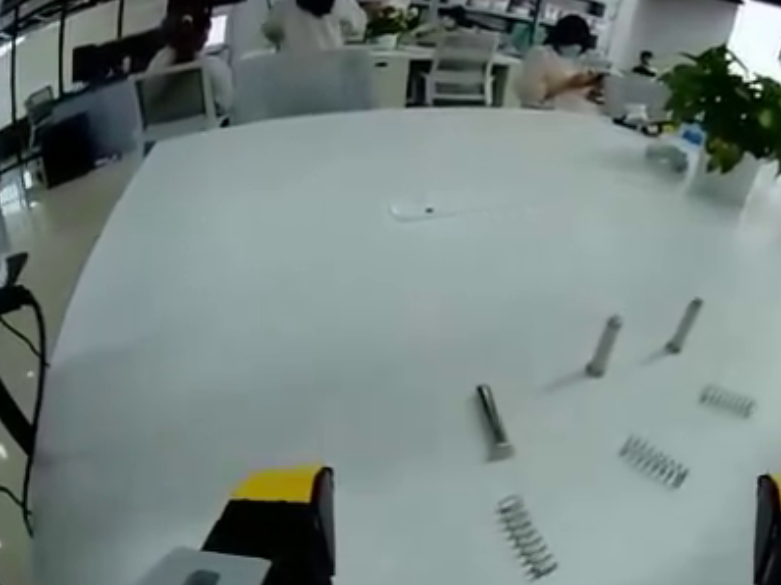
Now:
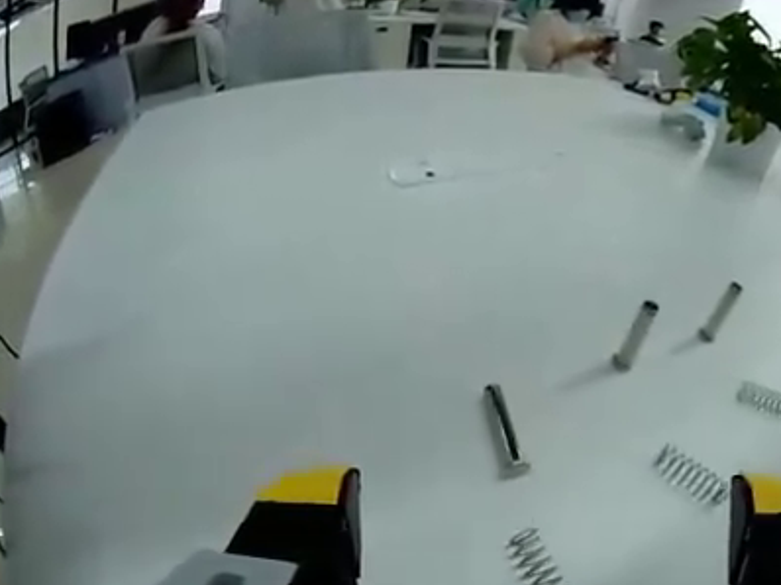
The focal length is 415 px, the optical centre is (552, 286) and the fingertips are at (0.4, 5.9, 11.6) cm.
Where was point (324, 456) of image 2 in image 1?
[318, 454]
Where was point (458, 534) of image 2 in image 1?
[452, 505]
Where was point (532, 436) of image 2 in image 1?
[517, 427]
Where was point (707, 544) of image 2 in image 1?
[672, 519]
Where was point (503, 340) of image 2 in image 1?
[491, 351]
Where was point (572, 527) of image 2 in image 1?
[553, 501]
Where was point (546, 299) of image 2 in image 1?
[530, 317]
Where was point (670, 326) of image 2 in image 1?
[641, 341]
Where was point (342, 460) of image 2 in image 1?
[323, 458]
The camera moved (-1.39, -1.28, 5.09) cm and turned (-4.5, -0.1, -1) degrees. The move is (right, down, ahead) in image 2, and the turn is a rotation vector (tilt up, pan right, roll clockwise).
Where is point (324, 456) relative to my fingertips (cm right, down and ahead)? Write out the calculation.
In image 1: (318, 454)
Lens distortion: too large to triangulate
Depth by eye ~ 19.2 cm
Right of the camera ~ -12.7 cm
Down from the camera ~ 9.4 cm
From the fingertips = (right, down, depth) - fingertips = (-12.7, 9.4, 19.2) - (0.4, 5.9, 11.6) = (-13.1, 3.5, 7.6) cm
Would closing now pinch that exact spot? no
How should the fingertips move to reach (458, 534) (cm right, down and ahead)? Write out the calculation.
In image 1: (452, 505)
Lens distortion: too large to triangulate
Depth by eye ~ 18.0 cm
Right of the camera ~ -4.8 cm
Down from the camera ~ 12.6 cm
From the fingertips = (right, down, depth) - fingertips = (-4.8, 12.6, 18.0) - (0.4, 5.9, 11.6) = (-5.2, 6.7, 6.4) cm
Would closing now pinch that exact spot? no
